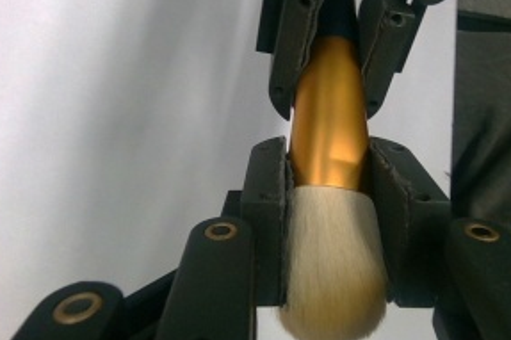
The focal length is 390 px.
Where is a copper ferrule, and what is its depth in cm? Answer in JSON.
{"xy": [328, 130], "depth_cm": 9.7}
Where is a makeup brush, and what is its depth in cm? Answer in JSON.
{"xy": [332, 314], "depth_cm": 6.5}
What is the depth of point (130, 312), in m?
0.062
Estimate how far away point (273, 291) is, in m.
0.071
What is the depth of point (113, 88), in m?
0.185
